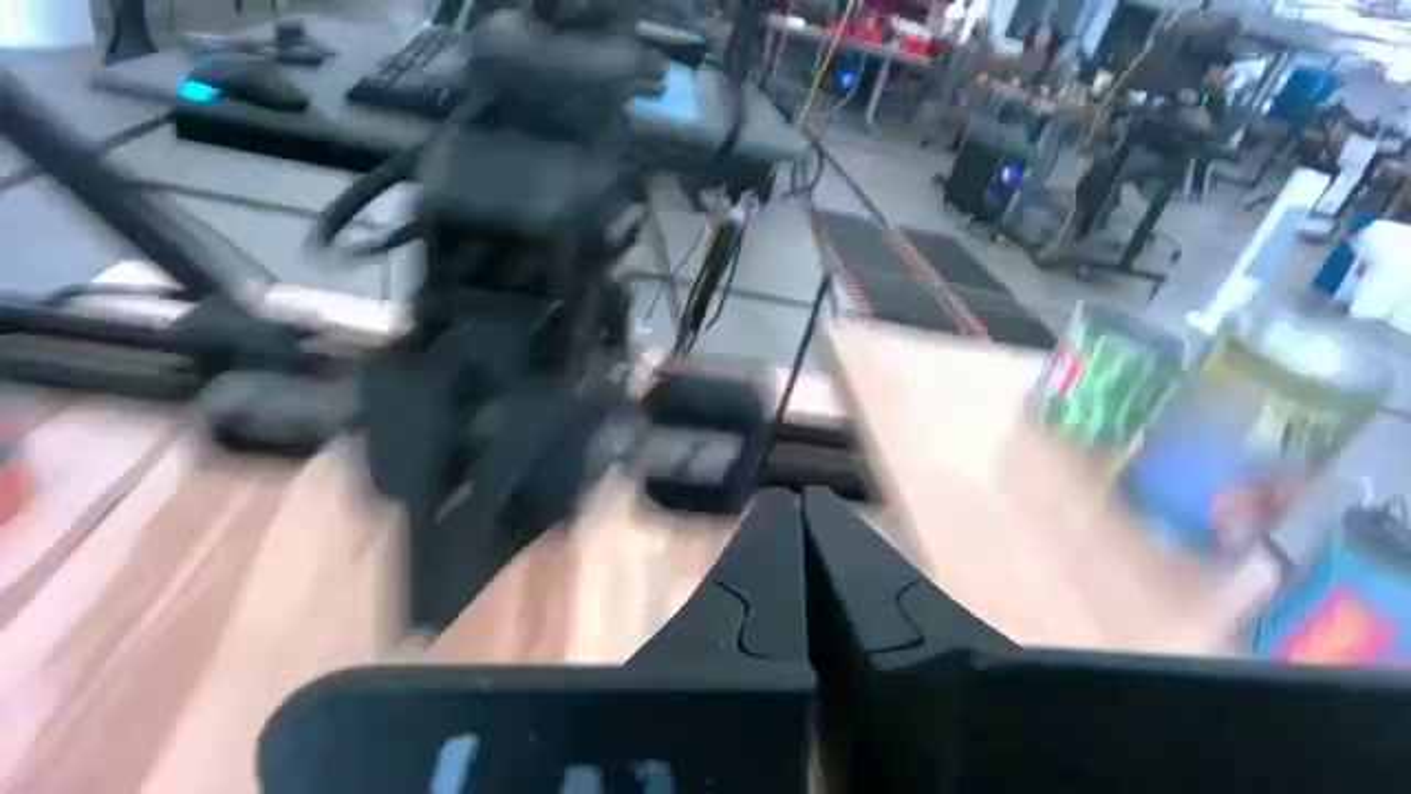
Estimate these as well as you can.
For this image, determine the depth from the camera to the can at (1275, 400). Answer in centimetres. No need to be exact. 29 centimetres
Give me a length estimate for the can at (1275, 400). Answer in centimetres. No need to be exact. 11 centimetres
